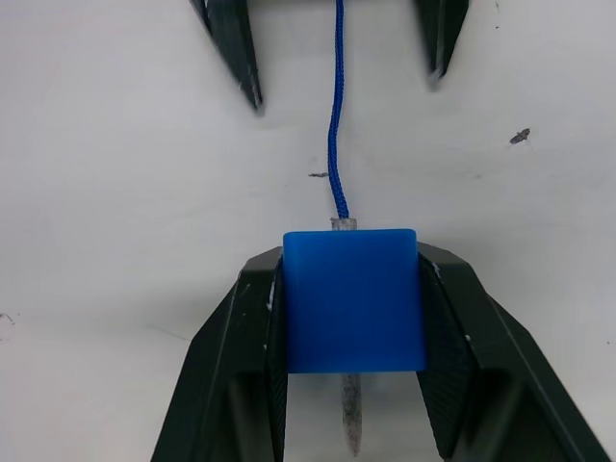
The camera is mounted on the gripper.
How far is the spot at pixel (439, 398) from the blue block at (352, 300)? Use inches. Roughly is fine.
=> about 1 inch
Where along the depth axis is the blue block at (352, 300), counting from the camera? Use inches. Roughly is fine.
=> about 3 inches
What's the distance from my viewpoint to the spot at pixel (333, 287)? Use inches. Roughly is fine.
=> about 3 inches
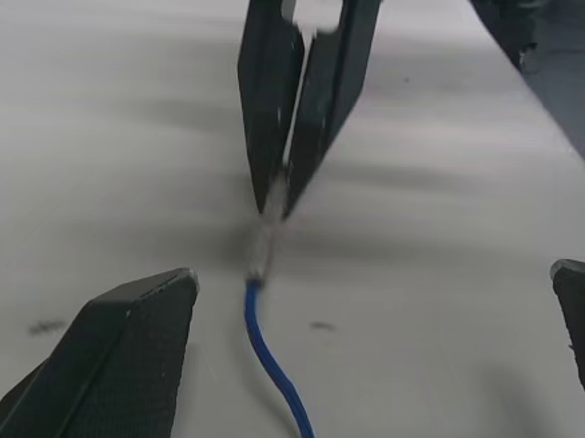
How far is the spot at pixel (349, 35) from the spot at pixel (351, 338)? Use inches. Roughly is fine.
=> about 3 inches
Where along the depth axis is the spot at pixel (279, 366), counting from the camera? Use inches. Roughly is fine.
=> about 4 inches
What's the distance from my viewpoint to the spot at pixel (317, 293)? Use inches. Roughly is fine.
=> about 5 inches
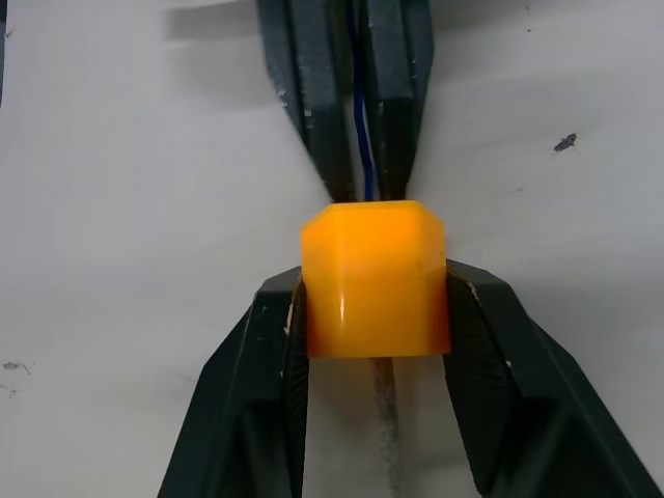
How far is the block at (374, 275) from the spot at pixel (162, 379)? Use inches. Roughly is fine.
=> about 2 inches
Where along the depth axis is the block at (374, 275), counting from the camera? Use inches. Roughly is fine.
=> about 3 inches
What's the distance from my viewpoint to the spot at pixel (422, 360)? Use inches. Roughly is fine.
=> about 4 inches
